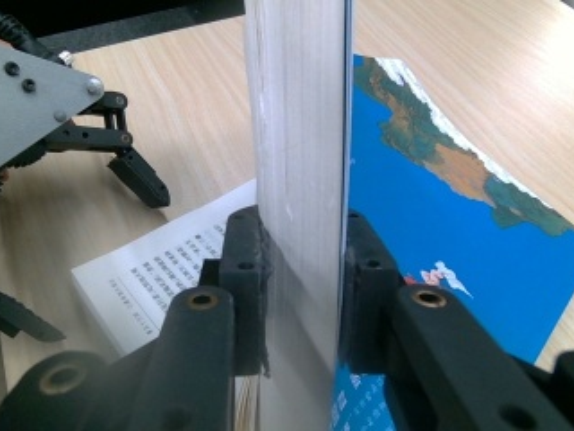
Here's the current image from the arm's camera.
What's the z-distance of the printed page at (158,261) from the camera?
About 23.1cm.
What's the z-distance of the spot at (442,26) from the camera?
About 40.7cm.
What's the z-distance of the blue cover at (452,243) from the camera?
About 26.4cm.
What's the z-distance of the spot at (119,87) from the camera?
About 30.8cm.
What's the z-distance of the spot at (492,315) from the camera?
About 24.0cm.
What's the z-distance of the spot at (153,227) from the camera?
About 24.5cm.
